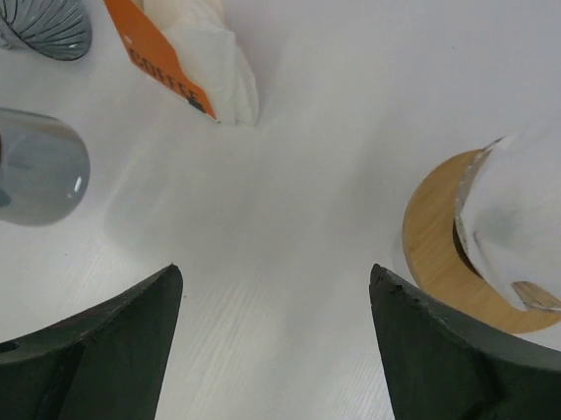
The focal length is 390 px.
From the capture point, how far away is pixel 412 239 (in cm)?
24.3

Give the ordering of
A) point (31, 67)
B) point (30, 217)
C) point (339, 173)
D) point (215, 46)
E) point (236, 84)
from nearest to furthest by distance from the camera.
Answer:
point (30, 217), point (215, 46), point (236, 84), point (339, 173), point (31, 67)

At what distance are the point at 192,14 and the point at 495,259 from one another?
0.323 m

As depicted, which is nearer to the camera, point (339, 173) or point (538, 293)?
point (538, 293)

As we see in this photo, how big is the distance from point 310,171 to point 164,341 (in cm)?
30.5

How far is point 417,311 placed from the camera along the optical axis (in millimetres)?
97

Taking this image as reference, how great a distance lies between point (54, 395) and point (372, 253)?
0.348 meters

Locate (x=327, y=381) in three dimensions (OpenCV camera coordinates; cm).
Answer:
(4.4, 16.3, 35.9)

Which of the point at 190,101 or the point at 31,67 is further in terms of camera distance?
the point at 31,67

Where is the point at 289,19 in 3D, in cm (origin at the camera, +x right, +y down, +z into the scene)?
(1.1, -22.4, 45.8)

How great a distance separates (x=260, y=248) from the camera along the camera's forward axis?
39.4 cm

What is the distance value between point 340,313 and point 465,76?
294mm

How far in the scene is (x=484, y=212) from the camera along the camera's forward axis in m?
0.168

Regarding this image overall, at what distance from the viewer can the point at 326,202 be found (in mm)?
402

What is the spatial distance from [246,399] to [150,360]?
28.3 cm

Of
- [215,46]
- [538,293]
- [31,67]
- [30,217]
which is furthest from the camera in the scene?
[31,67]

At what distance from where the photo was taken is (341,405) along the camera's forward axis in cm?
35.3

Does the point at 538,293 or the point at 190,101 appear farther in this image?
the point at 190,101

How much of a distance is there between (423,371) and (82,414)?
0.250 ft

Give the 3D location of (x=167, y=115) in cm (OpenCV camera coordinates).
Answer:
(-12.6, -10.6, 43.6)

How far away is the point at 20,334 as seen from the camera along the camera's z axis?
38.7 cm

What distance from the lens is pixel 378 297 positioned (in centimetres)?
13.6

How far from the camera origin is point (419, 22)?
0.447 meters
